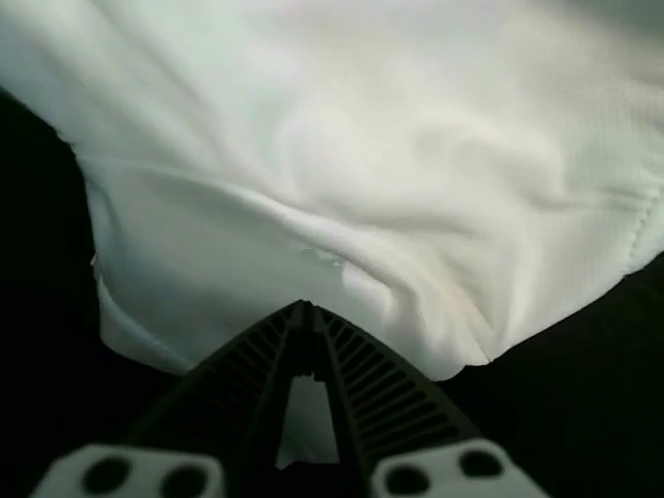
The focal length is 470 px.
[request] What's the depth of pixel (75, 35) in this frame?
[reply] 5.2 in
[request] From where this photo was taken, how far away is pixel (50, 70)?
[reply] 5.4 in
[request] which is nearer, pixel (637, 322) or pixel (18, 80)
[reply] Pixel (18, 80)
